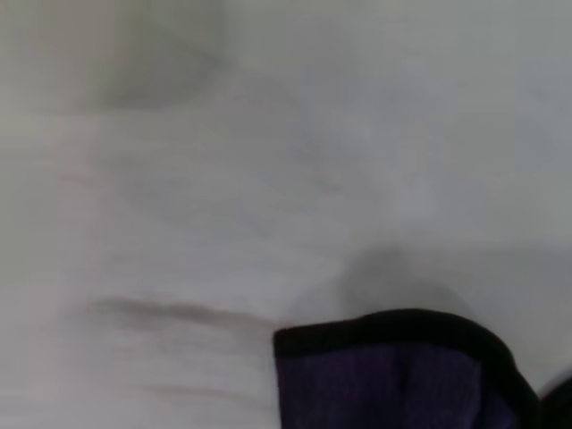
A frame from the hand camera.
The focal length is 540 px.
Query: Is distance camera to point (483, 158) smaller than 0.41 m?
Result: yes
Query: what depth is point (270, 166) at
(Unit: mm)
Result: 206 mm
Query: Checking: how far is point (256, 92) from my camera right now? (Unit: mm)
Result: 204 mm
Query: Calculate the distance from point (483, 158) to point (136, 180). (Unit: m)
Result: 0.132 m
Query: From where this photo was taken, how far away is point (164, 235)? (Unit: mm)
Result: 203 mm
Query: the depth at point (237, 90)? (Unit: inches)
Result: 8.0 in
